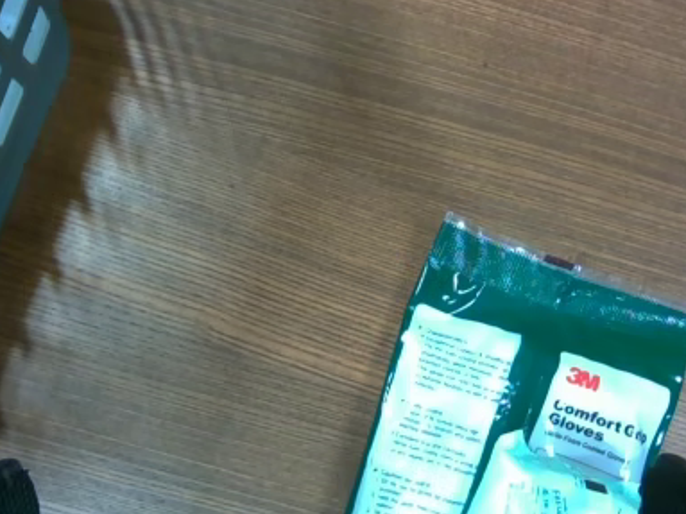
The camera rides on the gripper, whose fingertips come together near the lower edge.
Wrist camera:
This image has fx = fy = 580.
**Question:** In which lateral direction, left or right, does the green glove package sit relative to the gripper?
**Answer:** right

**Question:** Moving forward 20cm along where it's aimed, does the hand stay short of the green glove package? Write 1 for yes and 0 for no.
**Answer:** 0

